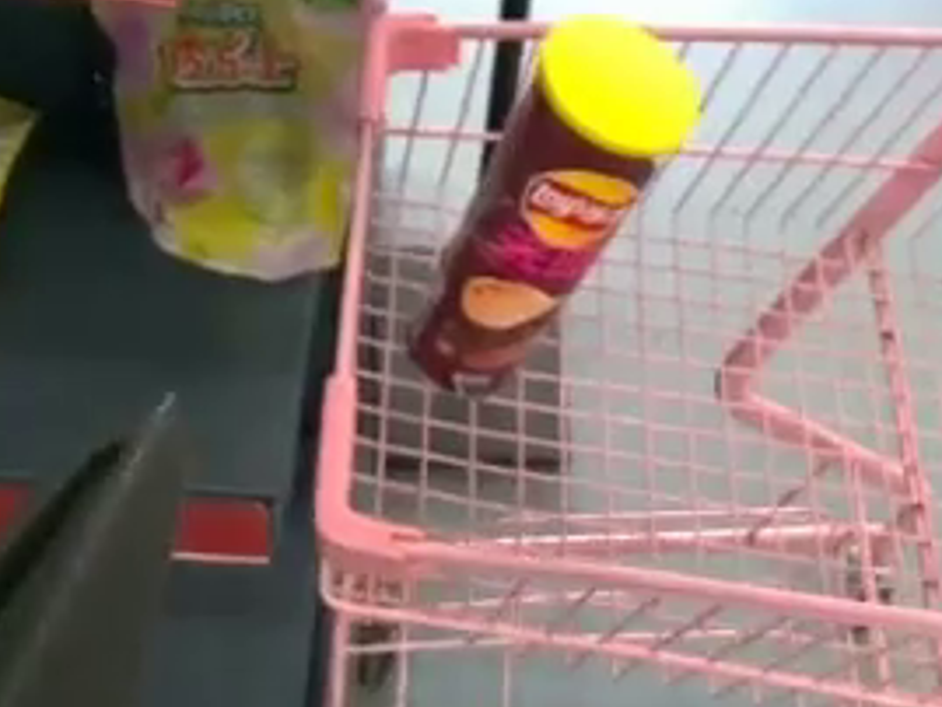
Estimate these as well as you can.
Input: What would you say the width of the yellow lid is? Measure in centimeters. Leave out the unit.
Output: 7
